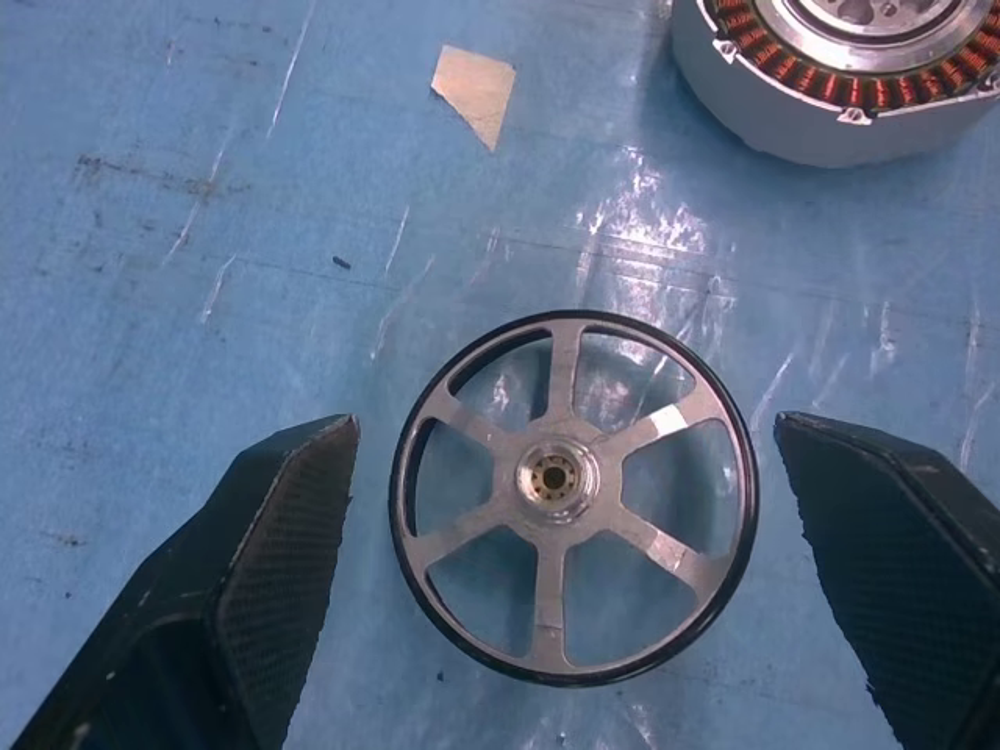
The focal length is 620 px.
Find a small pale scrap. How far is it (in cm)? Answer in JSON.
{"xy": [474, 82], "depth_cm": 18.3}
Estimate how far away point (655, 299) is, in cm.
16.8
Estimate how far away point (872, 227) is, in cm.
17.1
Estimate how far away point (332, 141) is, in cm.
18.3
